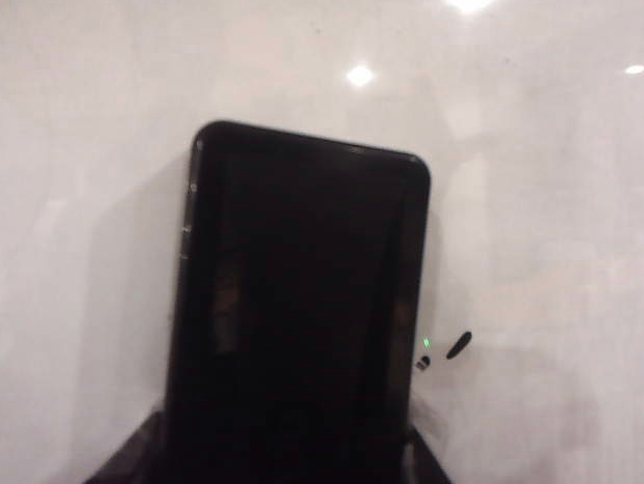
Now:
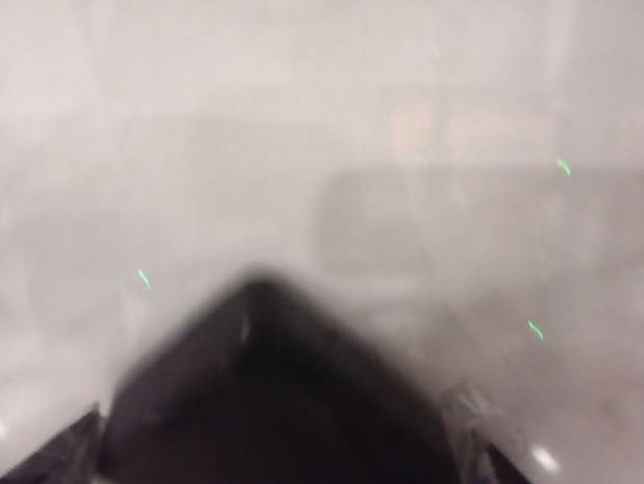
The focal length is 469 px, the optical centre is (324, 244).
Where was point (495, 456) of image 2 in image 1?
on the gripper
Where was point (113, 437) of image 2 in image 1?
on the gripper
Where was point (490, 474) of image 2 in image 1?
on the gripper
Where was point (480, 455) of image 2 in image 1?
on the gripper
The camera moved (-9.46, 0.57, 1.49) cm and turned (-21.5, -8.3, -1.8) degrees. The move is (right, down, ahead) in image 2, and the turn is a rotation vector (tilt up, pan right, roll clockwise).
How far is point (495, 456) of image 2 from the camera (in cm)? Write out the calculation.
Match in image 1: it moves with the camera, so can't triangulate
Depth ≈ 8.6 cm
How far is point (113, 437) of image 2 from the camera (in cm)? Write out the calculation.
Match in image 1: it moves with the camera, so can't triangulate
Depth ≈ 9.2 cm
